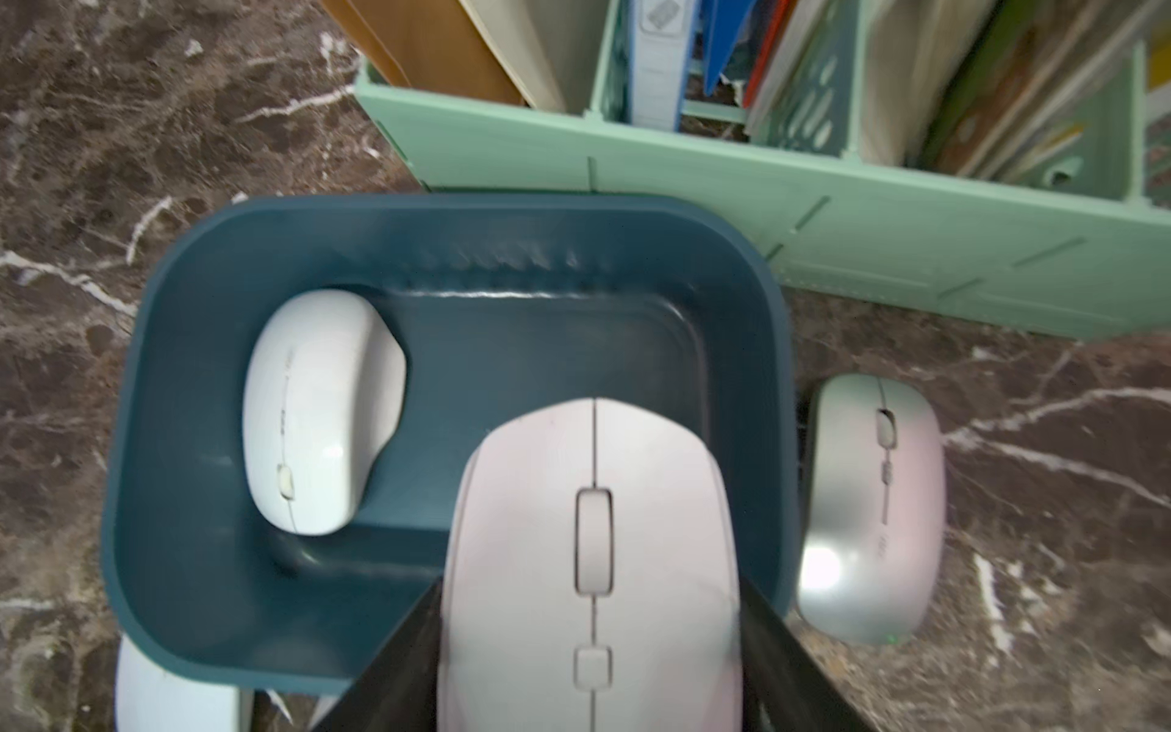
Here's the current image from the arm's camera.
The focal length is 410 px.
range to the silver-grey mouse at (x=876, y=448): 178 millimetres
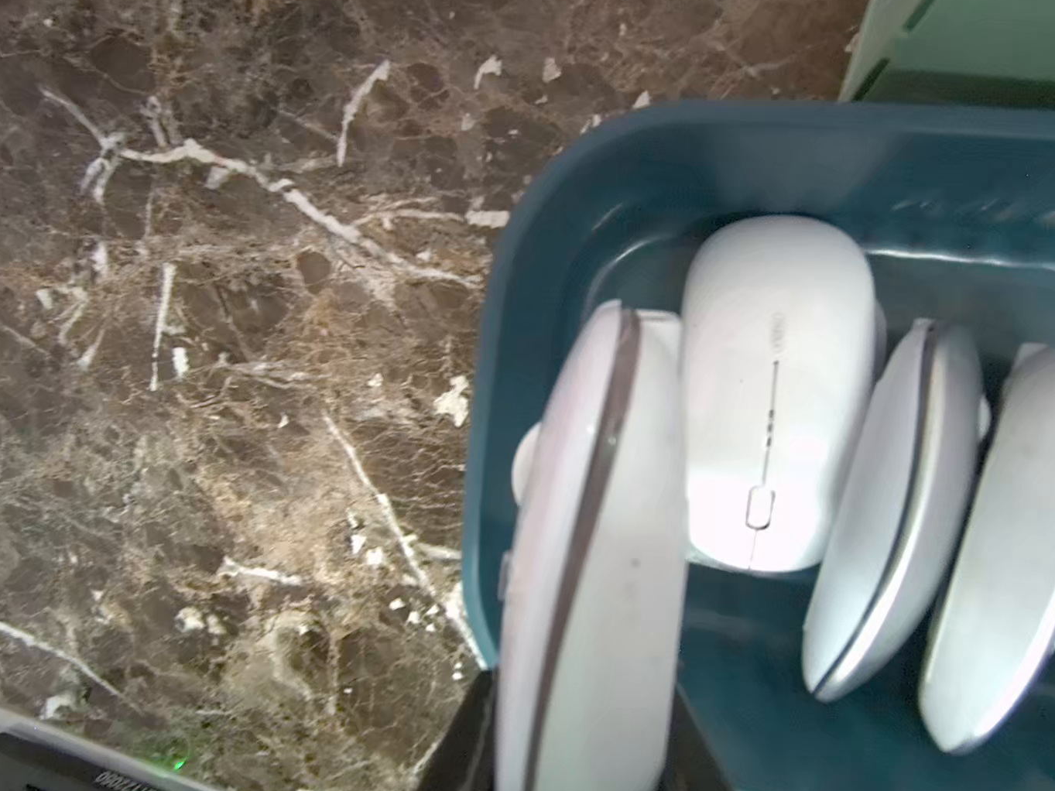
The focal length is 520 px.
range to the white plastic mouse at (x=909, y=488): 135 millimetres
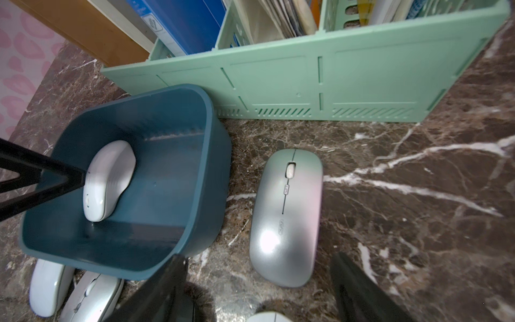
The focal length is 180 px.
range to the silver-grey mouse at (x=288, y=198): 152 millimetres
